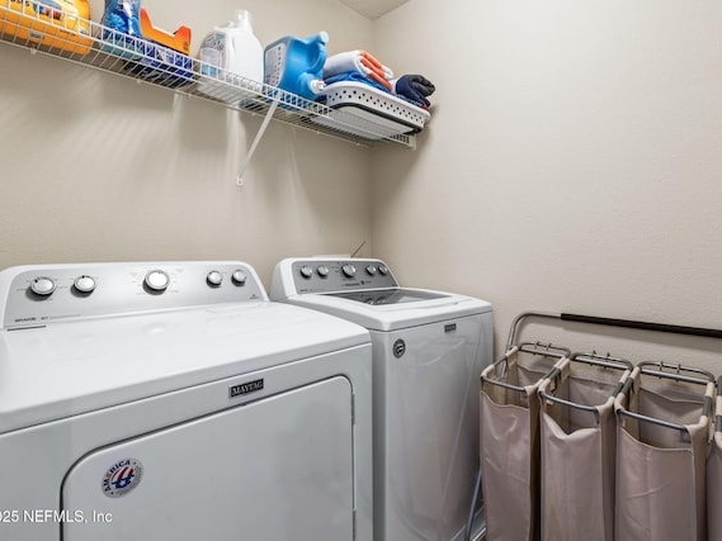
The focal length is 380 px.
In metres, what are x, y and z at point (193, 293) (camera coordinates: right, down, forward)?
(-0.59, 0.08, 1.37)

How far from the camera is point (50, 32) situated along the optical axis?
1146 mm

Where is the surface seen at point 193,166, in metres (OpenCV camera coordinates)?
(-0.69, -0.43, 1.60)

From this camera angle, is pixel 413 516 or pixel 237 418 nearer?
pixel 237 418

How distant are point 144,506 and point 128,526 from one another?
0.12ft

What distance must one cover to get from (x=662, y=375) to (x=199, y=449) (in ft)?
4.46

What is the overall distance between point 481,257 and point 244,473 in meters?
1.37

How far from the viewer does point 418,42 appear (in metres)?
2.04

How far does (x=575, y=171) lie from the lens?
4.91 ft

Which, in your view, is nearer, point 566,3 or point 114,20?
point 114,20

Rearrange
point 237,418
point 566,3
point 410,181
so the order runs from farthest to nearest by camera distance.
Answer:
point 410,181, point 566,3, point 237,418

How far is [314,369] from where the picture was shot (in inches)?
37.5

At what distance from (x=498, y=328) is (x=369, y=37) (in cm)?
187

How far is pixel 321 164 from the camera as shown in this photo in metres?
2.06

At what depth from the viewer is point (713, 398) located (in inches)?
40.8

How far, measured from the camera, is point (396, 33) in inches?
84.8

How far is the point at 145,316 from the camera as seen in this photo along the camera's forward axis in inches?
47.5

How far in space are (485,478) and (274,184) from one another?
1557 mm

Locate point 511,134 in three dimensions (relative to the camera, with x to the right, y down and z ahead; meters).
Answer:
(0.68, -0.61, 1.67)

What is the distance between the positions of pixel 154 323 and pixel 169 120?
34.6 inches

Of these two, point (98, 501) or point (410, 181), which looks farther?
point (410, 181)

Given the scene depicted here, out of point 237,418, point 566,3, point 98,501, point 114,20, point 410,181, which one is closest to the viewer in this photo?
point 98,501

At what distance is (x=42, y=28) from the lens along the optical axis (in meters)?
1.13
